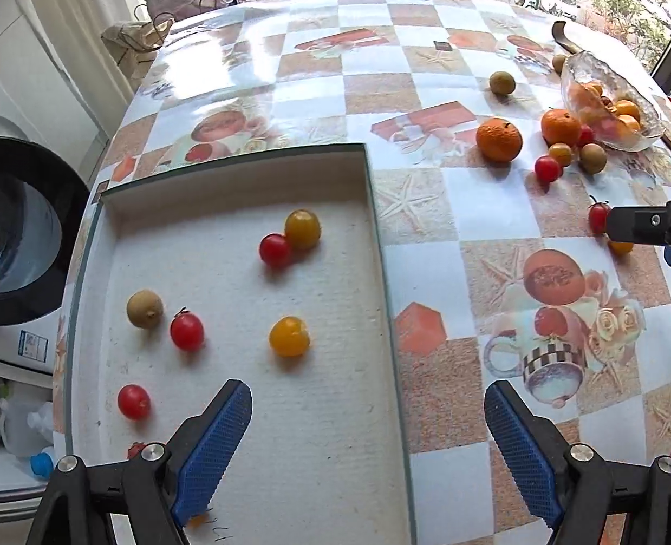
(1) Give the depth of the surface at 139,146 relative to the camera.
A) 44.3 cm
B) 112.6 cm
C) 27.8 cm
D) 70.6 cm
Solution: C
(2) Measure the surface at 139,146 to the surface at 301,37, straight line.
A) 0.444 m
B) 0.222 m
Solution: B
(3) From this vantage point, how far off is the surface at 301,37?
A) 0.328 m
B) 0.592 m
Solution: A
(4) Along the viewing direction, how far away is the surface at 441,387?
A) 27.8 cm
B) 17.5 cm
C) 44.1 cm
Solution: B
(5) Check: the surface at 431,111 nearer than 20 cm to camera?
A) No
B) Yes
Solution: A
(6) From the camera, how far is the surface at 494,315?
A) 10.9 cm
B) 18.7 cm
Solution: B
